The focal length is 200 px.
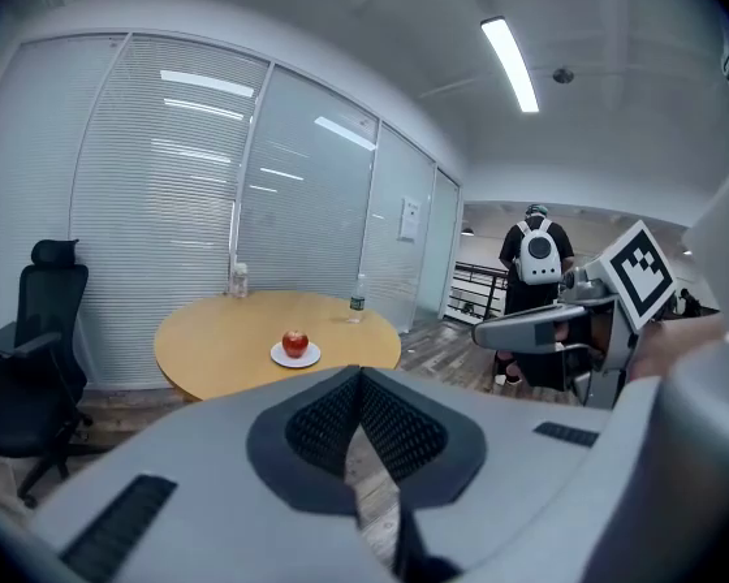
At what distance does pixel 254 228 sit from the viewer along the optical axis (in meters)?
1.113

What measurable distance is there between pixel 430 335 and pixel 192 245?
2.713 metres

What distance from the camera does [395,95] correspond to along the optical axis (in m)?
1.558

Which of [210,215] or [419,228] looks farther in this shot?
[419,228]

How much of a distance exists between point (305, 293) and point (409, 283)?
154.6 centimetres

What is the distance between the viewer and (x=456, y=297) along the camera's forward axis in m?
3.463

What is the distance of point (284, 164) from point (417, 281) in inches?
80.84

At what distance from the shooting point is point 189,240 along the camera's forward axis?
0.870 metres

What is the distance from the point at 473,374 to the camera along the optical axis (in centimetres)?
173.9

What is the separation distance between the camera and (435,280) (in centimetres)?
299.5

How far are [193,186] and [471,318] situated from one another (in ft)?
12.947

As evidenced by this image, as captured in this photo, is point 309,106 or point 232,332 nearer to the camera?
point 232,332

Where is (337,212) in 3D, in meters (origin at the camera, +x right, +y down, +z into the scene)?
(-0.215, -0.636, 1.498)

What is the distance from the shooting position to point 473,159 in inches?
112.30

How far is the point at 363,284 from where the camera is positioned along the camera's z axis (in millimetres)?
873

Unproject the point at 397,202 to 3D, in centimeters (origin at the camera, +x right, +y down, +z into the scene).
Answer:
(36.0, -95.4, 196.1)

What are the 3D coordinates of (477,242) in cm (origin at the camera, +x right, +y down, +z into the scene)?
(257.5, -108.1, 404.9)

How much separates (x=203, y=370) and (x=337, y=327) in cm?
51.4

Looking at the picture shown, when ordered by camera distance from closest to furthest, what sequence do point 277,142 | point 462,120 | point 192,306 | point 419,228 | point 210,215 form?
point 192,306, point 210,215, point 277,142, point 419,228, point 462,120

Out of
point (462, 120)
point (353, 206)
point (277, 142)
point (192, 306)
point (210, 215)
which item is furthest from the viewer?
point (462, 120)

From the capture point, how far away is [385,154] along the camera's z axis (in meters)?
1.689

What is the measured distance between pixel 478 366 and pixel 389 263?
4.839 ft

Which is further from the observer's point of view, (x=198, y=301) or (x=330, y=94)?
(x=330, y=94)
